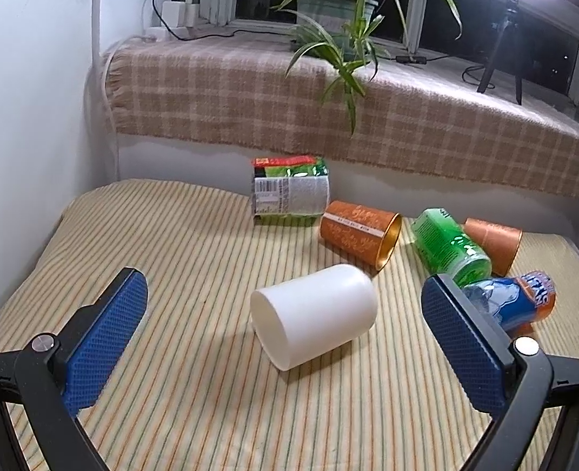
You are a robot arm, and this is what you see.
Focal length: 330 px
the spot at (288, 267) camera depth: 387 mm
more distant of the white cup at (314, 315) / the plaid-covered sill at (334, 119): the plaid-covered sill
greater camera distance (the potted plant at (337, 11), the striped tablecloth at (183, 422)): the potted plant
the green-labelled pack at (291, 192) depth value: 409 mm
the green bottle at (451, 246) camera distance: 362 mm
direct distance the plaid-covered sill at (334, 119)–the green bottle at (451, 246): 237 mm
